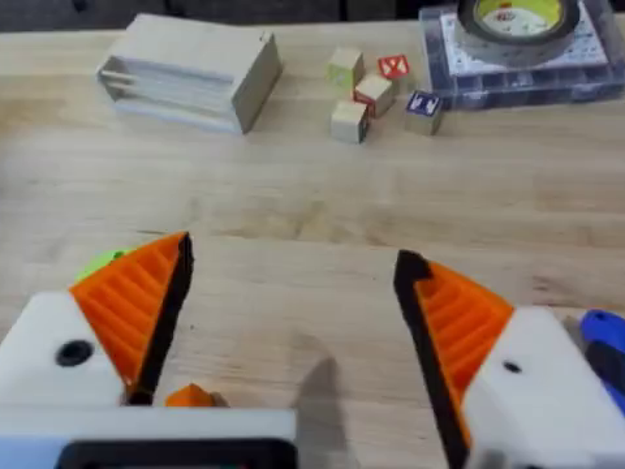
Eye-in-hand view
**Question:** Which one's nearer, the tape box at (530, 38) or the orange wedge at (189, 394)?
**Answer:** the orange wedge

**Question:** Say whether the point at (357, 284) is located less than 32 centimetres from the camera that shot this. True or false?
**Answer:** false

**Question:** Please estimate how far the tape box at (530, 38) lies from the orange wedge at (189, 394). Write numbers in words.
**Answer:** forty-four centimetres

